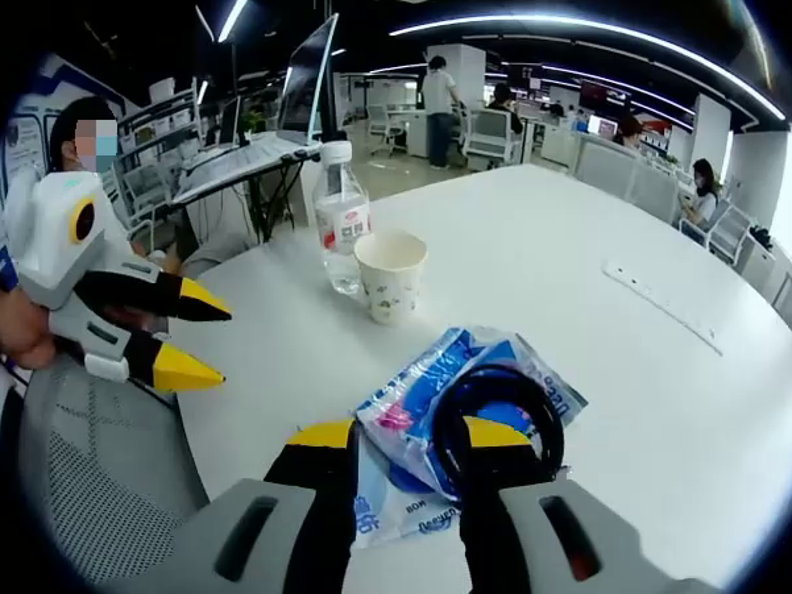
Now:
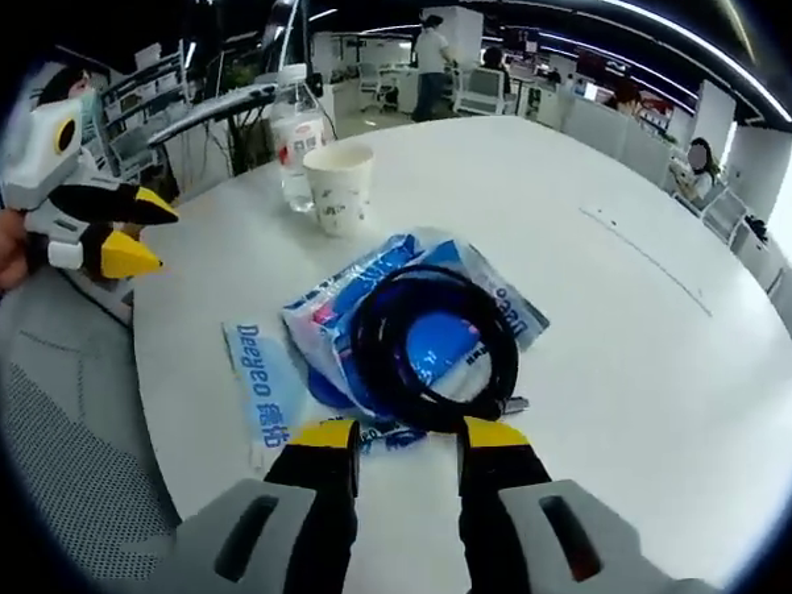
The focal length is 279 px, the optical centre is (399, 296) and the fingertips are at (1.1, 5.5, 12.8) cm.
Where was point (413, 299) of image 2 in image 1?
[477, 396]
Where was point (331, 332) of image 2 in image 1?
[418, 440]
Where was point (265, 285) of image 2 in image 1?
[324, 381]
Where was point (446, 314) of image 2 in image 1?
[504, 404]
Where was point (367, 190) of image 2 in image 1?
[418, 282]
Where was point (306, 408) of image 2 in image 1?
[387, 496]
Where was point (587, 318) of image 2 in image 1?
[615, 387]
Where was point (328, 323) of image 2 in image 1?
[409, 427]
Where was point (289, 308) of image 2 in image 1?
[361, 409]
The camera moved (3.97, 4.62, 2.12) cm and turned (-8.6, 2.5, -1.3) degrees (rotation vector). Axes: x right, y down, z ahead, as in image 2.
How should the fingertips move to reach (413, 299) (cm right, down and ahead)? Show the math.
Same point in image 1: (477, 396)
Lens distortion: too large to triangulate
Depth by eye ≈ 19.2 cm
Right of the camera = (x − centre x) × depth ÷ focal length = (413 − 399) × 19.2 ÷ 279 = 1.0 cm
Down from the camera = (y − centre y) × depth ÷ focal length = (299 − 296) × 19.2 ÷ 279 = 0.2 cm
From the fingertips = (right, down, depth) − fingertips = (1.0, 0.2, 19.2) − (1.1, 5.5, 12.8) = (-0.1, -5.3, 6.4) cm
Would closing now pinch that exact spot? no
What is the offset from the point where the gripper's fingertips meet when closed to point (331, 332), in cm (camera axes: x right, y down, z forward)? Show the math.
Same point in image 1: (418, 440)
Lens distortion: small
Corrected for the turn = (418, 440) rotated by (8.6, -2.5, 1.3) degrees = (402, 390)
Shift in x = 402 − 331 = 71 px
Pixels from centre = 402 − 399 = 3 px
Depth = (focal length × move right − pixels from centre × move ahead) ÷ shift = (279 × 3.97 − 3 × 2.12) ÷ 71 = (1107.63 − 6.36) ÷ 71 = 1101.27 ÷ 71 = 15.5 cm
Right of the camera ≈ -3.9 cm
Down from the camera ≈ 2.1 cm
From the fingertips = (right, down, depth) − fingertips = (-3.9, 2.1, 15.5) − (1.1, 5.5, 12.8) = (-5.0, -3.4, 2.7) cm
Would closing now pinch that exact spot? no
